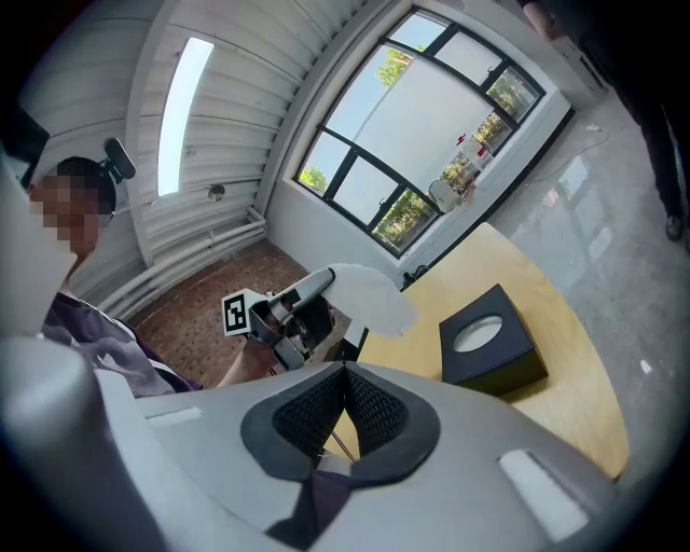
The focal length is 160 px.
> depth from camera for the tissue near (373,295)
0.24 meters.
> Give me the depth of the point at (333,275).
0.24 meters.
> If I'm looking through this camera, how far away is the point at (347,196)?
2.26 meters.
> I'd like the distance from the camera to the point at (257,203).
2.32 meters.
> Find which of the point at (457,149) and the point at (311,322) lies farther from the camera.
The point at (457,149).
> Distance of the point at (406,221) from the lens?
2.18 meters.
